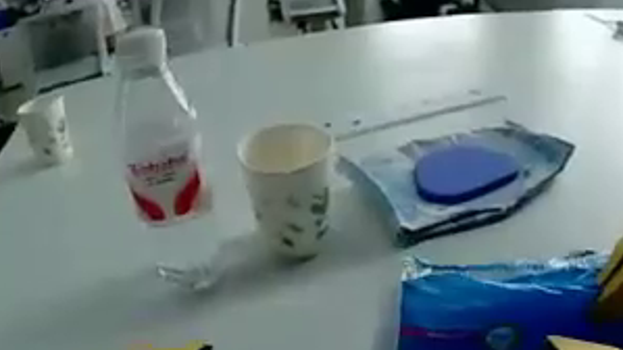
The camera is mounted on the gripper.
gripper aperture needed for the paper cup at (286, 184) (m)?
0.056 m
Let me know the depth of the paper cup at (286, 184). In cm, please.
27.8 cm
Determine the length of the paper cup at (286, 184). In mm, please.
99 mm
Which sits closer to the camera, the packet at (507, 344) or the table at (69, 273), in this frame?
the packet
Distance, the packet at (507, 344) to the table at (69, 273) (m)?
0.328 m
